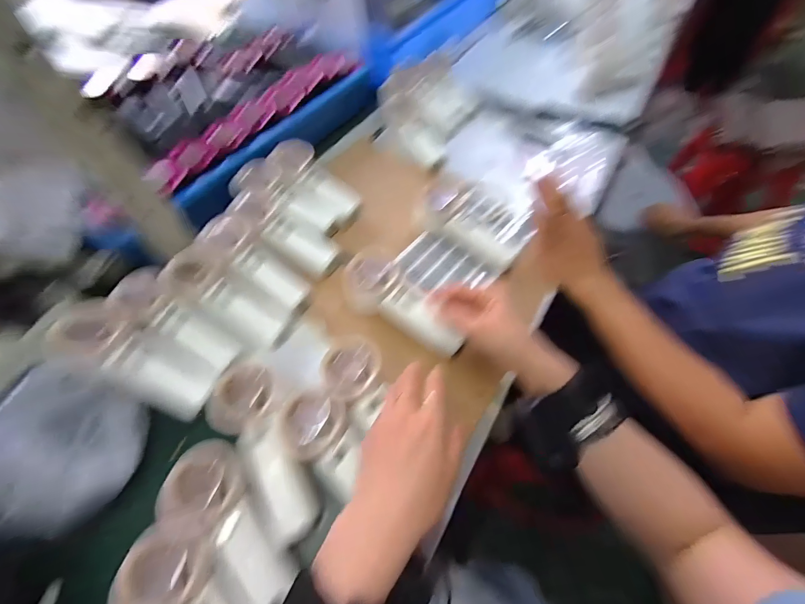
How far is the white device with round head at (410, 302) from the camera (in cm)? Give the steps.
Endpoints: (344, 270), (464, 340)
Actual span ≈ 16.3 cm
Span in pixels = √((464 − 344)² + (340 − 270)²) = 139 px
Focal length ≈ 340 px
Depth = focal length × actual span ÷ span in pixels = 340 × 16.3 ÷ 139 = 39.9 cm
